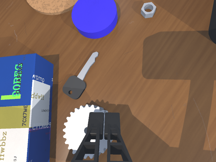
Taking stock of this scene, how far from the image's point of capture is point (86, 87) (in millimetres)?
147

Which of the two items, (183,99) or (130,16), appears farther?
(130,16)

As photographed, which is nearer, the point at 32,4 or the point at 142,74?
the point at 142,74

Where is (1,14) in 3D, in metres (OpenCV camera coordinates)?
(-0.133, -0.083, 0.185)

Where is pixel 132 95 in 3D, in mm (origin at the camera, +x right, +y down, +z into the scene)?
(23, 13, 139)

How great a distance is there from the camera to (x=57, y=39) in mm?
165

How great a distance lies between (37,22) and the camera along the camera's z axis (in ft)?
0.571

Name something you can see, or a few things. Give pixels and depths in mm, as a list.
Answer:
- nut (149,6): 153 mm
- key (77,81): 147 mm
- gear (80,128): 120 mm
- cap (95,17): 149 mm

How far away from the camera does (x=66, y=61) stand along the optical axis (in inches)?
6.18

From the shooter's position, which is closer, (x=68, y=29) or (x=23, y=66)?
(x=23, y=66)

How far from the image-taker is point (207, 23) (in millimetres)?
143

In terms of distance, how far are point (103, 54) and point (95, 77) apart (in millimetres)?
25

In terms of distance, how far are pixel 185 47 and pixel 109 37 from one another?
0.074 metres

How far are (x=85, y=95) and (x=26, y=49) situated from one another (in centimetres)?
8.8

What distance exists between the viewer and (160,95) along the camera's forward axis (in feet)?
0.443

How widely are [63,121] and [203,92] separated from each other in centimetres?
13.0

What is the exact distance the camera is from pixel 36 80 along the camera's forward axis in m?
0.126

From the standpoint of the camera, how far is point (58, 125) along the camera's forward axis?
14.3 centimetres
